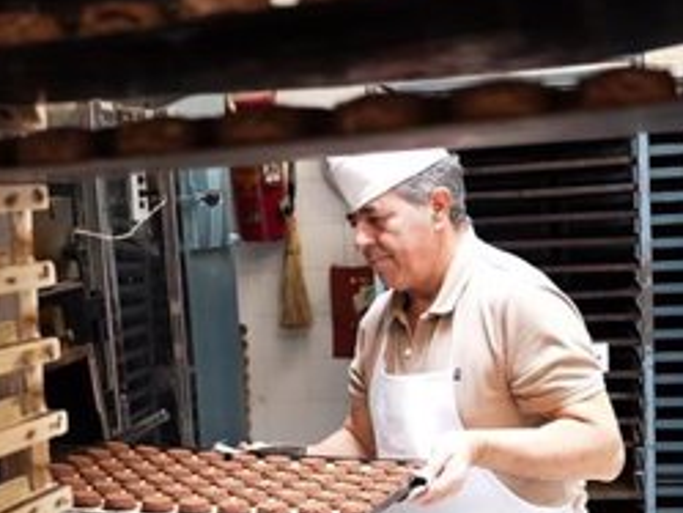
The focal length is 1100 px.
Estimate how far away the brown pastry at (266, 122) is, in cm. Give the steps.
Opposite edges: (220, 125), (309, 123)
Real size: about 8.7 cm
Size in pixels = sqrt((309 - 220)^2 + (125 - 123)^2) = 89 px
Depth = focal length * real size / size in pixels = 1100 * 8.7 / 89 = 107.5 cm
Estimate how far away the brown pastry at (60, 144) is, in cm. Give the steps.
Opposite edges: (16, 150), (94, 144)
Real size: about 7.9 cm
Size in pixels = sqrt((94 - 16)^2 + (150 - 144)^2) = 78 px
Depth = focal length * real size / size in pixels = 1100 * 7.9 / 78 = 111.4 cm
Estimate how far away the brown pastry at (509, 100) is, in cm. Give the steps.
Opposite edges: (451, 102), (553, 96)
Real size: about 9.1 cm
Size in pixels = sqrt((553 - 451)^2 + (102 - 96)^2) = 102 px
Depth = focal length * real size / size in pixels = 1100 * 9.1 / 102 = 98.1 cm
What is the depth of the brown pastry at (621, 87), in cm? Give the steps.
Opposite edges: (576, 92), (677, 82)
Real size: about 8.6 cm
Size in pixels = sqrt((677 - 576)^2 + (92 - 82)^2) = 101 px
Depth = focal length * real size / size in pixels = 1100 * 8.6 / 101 = 93.7 cm
